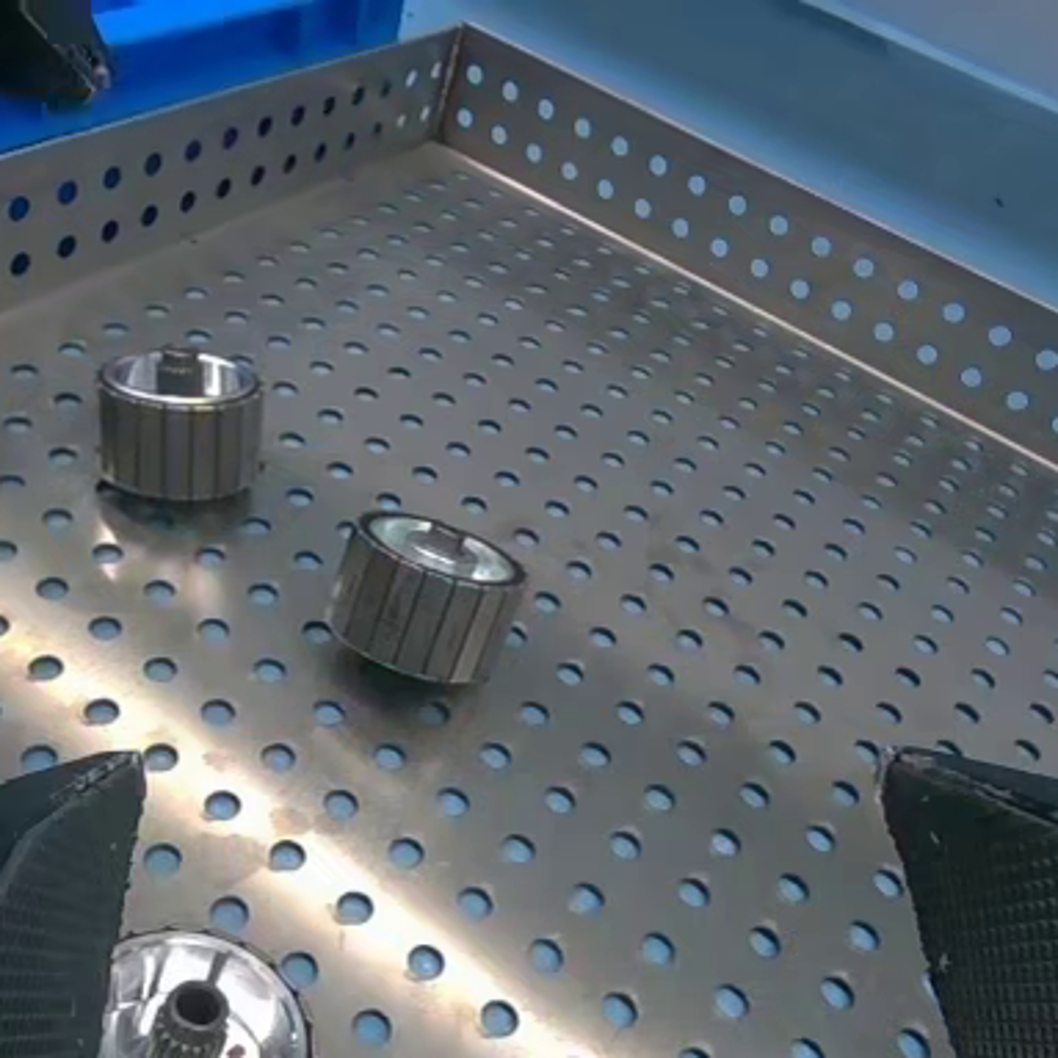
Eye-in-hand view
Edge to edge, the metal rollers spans 3.7 cm.
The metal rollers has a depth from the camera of 22.2 cm.
